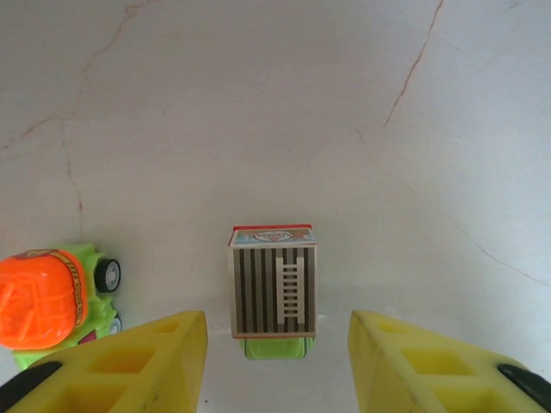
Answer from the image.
**Question:** Determine how far the end effector tips are from the orange-topped car @ (50, 297).
(a) 70 mm (b) 43 mm (c) 116 mm (d) 26 mm
**Answer:** a

